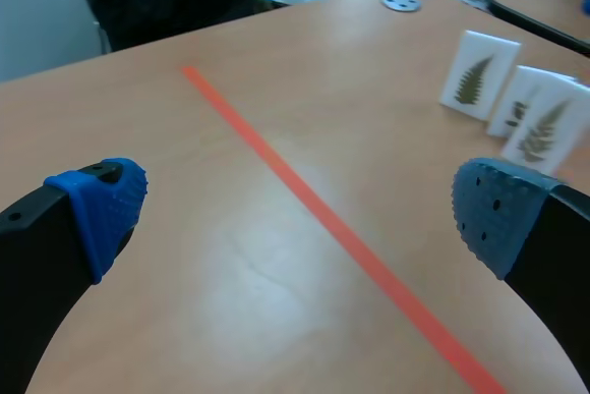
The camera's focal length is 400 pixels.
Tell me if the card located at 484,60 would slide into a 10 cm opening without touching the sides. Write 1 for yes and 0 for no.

1

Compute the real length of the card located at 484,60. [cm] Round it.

Approximately 10 cm

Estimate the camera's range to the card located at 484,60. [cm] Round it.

Approximately 49 cm

